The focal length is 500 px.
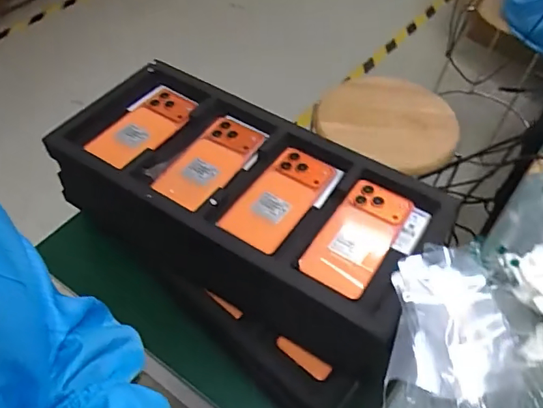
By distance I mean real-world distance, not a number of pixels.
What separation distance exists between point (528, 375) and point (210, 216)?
1.138 ft

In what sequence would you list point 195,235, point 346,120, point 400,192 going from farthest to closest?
point 346,120 > point 400,192 > point 195,235

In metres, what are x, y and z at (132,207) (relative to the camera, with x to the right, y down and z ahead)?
(-0.169, 0.004, 0.604)

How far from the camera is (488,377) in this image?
405mm

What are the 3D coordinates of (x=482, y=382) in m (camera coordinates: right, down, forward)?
(0.169, 0.144, 0.403)

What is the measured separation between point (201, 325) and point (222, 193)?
191mm

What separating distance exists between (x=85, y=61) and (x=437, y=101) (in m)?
1.307

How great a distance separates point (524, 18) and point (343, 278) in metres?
0.967

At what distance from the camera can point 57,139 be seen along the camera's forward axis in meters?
0.615

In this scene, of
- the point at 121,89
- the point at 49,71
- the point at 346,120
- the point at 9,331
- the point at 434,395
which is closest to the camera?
the point at 9,331

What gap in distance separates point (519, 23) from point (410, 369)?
1.089m

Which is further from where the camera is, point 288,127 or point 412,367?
point 288,127

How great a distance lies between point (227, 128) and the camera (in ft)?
2.206

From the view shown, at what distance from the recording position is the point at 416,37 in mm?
1833

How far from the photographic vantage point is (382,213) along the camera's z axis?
1.965 feet

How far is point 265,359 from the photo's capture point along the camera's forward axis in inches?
24.27

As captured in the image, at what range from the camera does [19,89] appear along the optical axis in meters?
1.747

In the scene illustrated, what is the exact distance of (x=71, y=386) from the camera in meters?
0.354

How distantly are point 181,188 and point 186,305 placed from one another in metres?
0.171

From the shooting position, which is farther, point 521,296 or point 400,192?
point 400,192

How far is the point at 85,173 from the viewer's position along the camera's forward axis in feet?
2.003

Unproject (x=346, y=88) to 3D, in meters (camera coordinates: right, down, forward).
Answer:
(0.162, -0.251, 1.092)

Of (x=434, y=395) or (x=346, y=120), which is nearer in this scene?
(x=434, y=395)
